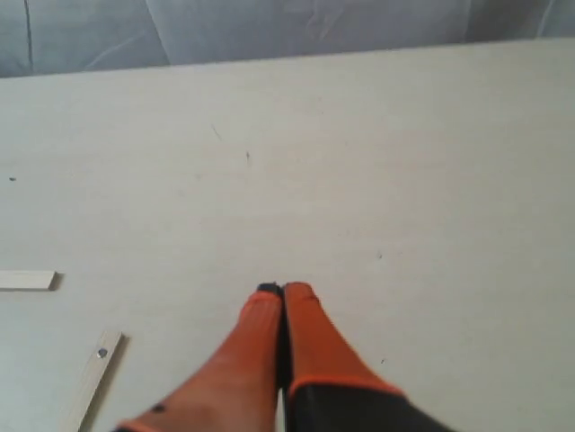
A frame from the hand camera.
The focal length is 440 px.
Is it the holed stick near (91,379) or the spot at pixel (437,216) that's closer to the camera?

the holed stick near (91,379)

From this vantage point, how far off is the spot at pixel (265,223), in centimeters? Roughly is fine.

43 cm

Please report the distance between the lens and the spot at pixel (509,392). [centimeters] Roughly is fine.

32 cm

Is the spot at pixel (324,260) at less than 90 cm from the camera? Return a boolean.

true

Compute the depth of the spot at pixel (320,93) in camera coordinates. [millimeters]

540 mm

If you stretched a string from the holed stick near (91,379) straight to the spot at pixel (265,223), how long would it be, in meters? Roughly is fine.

0.19 m

